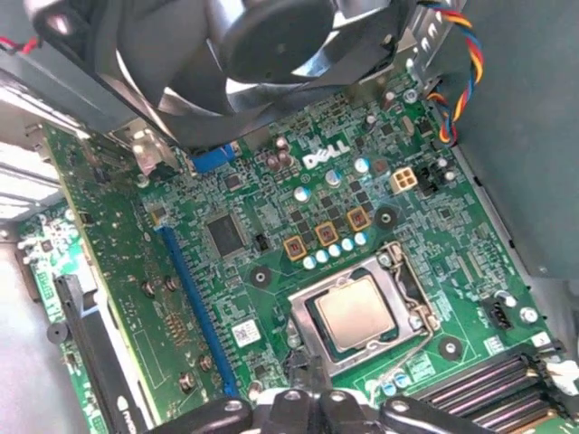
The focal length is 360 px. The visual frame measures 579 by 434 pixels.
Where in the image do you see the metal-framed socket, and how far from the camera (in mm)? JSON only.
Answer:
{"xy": [397, 270], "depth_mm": 191}

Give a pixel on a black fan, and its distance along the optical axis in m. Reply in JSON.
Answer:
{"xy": [262, 54], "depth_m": 0.106}

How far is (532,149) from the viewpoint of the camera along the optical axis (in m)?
0.153

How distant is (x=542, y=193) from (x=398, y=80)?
0.097 metres

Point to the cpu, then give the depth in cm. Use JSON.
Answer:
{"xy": [355, 311], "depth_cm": 18.7}

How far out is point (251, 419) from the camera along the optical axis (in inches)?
3.58

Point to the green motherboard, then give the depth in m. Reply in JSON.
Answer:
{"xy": [271, 226], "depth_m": 0.202}

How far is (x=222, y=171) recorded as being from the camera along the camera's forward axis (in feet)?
0.679

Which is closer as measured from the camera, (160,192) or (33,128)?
(33,128)

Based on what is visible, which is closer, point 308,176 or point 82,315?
point 82,315

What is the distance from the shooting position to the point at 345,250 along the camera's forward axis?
194mm

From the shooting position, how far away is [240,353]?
0.195 meters

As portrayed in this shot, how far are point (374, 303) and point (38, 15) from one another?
172mm

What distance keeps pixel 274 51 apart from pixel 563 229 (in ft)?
0.480

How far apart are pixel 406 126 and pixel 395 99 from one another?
16mm

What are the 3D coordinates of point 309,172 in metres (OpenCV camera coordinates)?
(0.011, -0.028, 0.204)

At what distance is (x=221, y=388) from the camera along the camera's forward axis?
177 millimetres

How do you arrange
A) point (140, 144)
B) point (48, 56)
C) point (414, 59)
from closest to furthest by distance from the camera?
point (48, 56)
point (140, 144)
point (414, 59)

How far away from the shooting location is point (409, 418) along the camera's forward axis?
8.9 centimetres

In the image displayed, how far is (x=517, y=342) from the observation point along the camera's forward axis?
0.611 feet

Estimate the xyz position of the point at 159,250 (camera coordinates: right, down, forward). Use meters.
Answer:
(-0.067, 0.015, 0.183)
